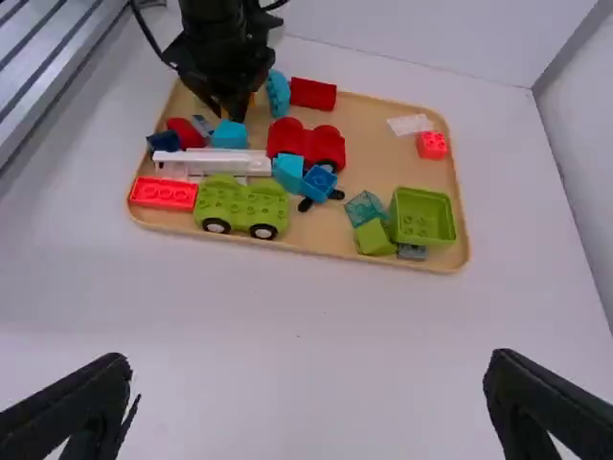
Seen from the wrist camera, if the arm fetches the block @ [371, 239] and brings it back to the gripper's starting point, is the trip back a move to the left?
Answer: Yes.
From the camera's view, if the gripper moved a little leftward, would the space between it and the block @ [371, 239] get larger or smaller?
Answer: Larger.
